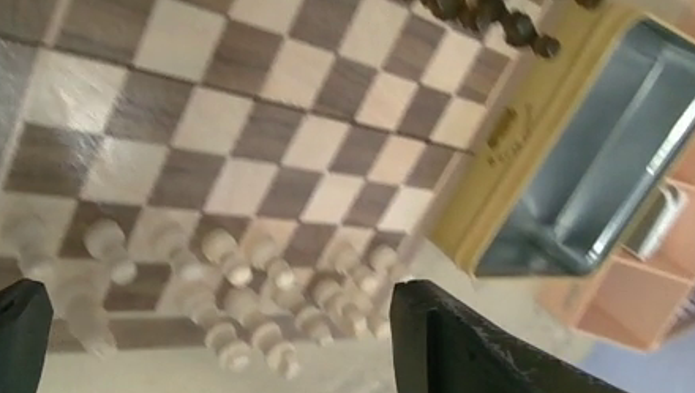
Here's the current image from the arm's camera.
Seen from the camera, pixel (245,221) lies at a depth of 32.6 cm.
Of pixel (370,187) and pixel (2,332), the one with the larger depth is pixel (370,187).
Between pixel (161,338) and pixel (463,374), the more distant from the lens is pixel (161,338).
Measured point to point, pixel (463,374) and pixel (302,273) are 27.2 cm apart.
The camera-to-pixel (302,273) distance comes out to 37.9 cm.
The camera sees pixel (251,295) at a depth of 35.0 cm.
